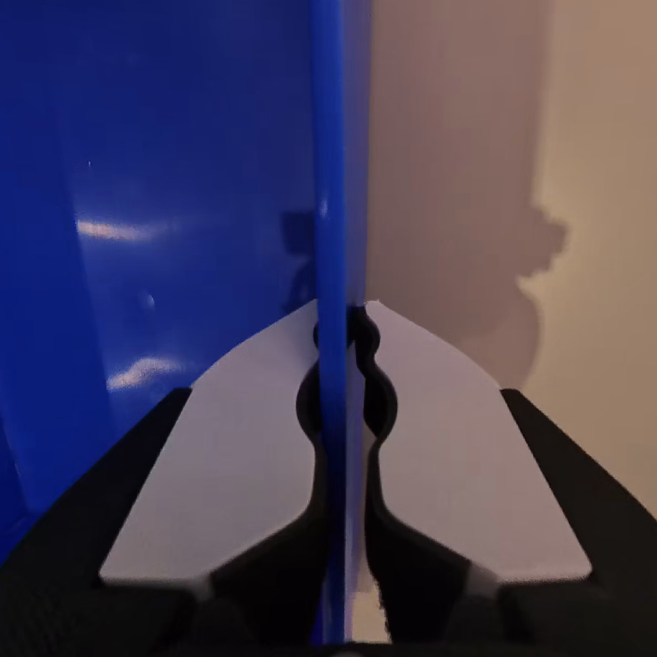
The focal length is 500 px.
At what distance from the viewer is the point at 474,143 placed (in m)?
0.16

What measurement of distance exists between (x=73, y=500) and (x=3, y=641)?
2.0cm

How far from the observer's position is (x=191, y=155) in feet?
0.60

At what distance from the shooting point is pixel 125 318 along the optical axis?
8.48 inches

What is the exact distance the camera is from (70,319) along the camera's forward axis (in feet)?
0.73

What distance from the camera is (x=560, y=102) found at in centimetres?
15.3

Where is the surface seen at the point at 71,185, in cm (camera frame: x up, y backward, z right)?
(5.5, -19.9, -9.9)

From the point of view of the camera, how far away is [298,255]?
18.9cm

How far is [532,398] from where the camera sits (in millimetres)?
190

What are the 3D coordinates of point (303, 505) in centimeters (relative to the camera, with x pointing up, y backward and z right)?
(-2.6, -7.3, -0.4)

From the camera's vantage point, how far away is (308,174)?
0.582ft

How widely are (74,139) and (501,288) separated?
167mm

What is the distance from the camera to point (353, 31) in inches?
3.67

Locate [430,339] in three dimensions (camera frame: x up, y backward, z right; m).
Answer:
(-0.002, -0.110, 0.023)
